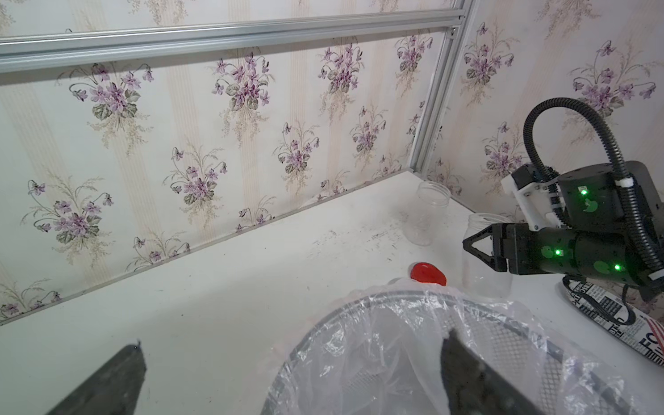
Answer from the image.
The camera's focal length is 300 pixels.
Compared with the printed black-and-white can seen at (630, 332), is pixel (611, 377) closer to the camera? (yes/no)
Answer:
yes
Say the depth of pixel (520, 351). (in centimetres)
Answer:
23.1cm
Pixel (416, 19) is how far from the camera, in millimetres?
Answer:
677mm
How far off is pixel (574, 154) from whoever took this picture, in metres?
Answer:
0.702m
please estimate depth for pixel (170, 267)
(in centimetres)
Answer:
55.8cm
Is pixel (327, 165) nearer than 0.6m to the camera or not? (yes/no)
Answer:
no
